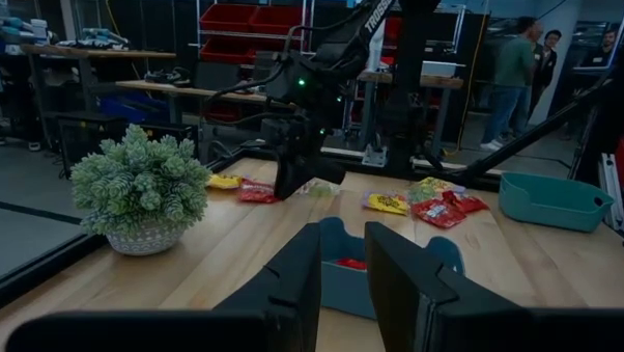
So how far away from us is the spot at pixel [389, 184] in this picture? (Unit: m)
0.701 metres
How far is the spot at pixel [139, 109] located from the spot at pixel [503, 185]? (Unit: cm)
330.4 centimetres
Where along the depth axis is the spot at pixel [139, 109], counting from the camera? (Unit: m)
3.164 metres
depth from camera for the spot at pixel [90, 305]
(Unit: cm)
31.5 centimetres
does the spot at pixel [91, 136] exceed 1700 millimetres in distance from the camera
yes
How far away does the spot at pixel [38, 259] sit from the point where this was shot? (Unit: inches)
13.6 inches
